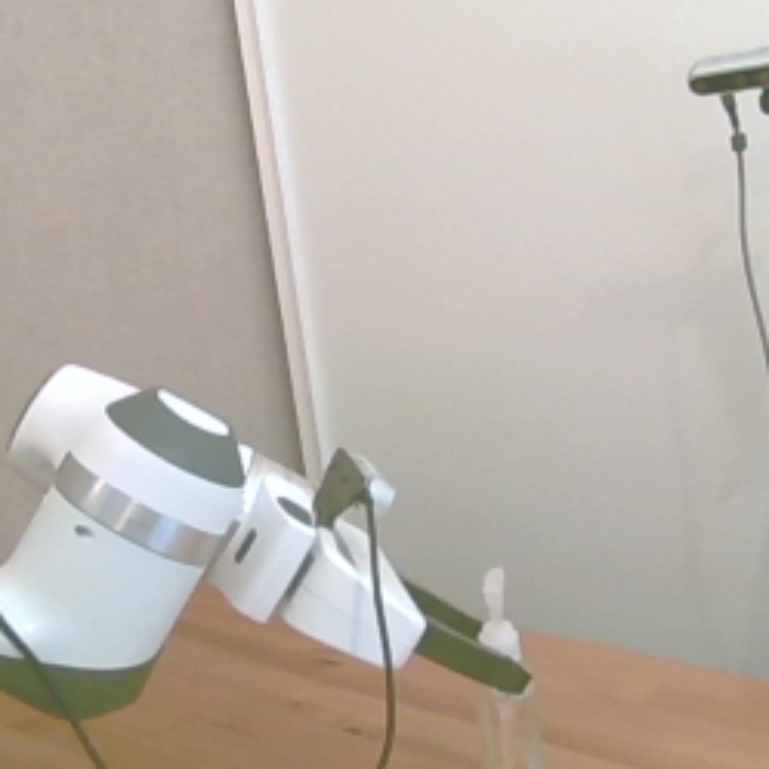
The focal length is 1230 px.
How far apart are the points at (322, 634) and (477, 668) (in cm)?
12.8
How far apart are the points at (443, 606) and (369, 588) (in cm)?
15.1
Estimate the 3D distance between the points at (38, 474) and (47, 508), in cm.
7.5
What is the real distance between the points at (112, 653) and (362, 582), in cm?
14.5
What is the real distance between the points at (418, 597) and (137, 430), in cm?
27.3
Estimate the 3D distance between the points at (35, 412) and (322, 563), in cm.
18.7
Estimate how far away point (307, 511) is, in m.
0.73
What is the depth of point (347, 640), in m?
0.70
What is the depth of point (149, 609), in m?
0.65
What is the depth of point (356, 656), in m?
0.70
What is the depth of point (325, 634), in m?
0.70
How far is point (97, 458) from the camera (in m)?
0.64
